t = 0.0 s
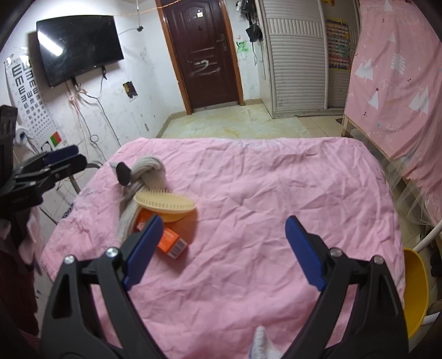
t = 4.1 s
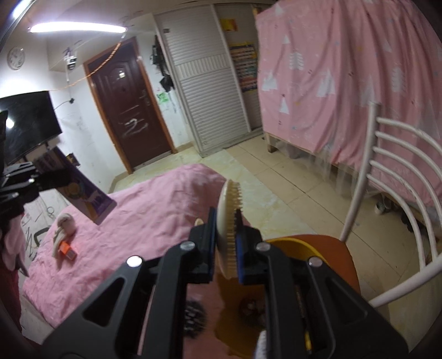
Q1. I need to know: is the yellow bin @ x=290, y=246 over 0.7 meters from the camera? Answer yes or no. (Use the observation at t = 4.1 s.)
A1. No.

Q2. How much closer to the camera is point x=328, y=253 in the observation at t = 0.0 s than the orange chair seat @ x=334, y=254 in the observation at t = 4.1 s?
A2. 0.32 meters.

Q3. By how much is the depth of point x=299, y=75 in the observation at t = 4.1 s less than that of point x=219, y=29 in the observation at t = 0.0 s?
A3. 0.63 meters.

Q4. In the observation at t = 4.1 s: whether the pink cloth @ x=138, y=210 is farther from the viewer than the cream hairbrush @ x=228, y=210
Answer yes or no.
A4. Yes.

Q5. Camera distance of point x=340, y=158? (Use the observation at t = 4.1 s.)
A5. Around 0.94 meters.

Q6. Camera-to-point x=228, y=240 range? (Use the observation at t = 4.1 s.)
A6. Around 0.09 meters.

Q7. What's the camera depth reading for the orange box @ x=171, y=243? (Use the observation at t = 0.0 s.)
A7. Around 0.16 meters.

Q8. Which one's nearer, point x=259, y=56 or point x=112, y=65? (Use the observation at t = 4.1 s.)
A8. Point x=259, y=56.

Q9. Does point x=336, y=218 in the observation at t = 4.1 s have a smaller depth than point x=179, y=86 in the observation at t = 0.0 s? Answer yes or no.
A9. Yes.

